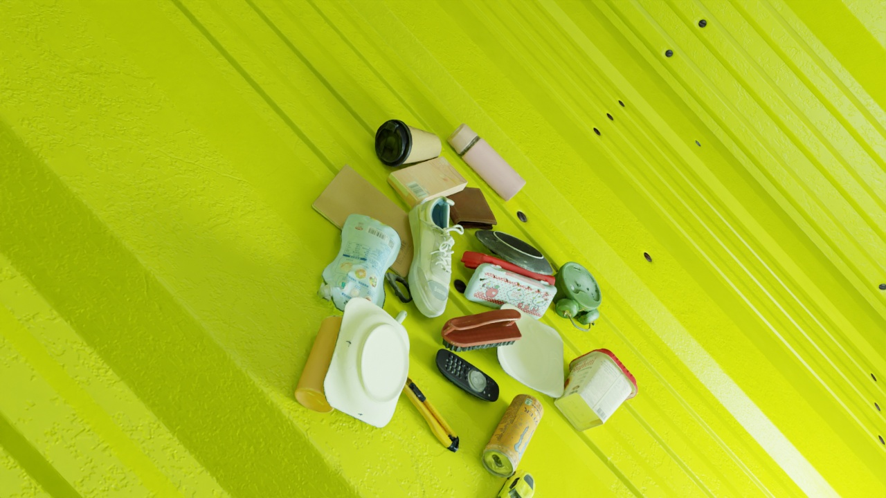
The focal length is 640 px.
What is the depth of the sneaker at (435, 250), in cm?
114.3
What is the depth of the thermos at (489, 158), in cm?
145.2
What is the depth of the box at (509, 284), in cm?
125.3
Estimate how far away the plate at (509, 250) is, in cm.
129.3
